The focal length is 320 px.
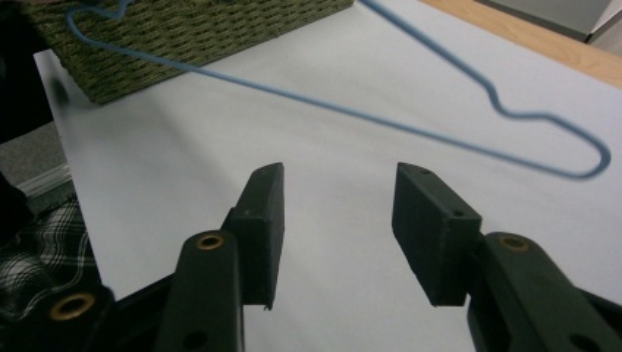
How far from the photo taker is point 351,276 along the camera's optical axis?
0.758ft

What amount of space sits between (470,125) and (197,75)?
0.313 meters

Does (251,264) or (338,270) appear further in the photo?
(338,270)

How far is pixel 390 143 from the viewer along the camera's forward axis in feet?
1.004

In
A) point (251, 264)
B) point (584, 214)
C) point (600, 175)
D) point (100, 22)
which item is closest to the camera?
point (251, 264)

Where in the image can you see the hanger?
(467, 145)

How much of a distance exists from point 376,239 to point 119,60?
1.076 feet

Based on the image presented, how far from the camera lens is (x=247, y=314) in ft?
0.720

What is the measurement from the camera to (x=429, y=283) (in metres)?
0.081

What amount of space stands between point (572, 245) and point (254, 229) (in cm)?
26.5

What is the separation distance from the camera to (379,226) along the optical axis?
0.254 meters

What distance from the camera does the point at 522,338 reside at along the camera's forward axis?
2.02 inches

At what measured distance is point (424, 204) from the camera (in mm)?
83

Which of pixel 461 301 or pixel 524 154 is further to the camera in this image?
pixel 524 154

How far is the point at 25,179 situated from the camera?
1.132 meters

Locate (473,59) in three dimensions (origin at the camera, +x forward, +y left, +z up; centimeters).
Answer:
(37.6, -19.3, 13.8)

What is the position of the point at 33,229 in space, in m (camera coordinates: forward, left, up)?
(0.358, 0.314, -0.061)

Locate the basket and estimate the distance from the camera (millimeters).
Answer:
(198,37), 375 millimeters

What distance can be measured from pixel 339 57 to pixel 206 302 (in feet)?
1.253
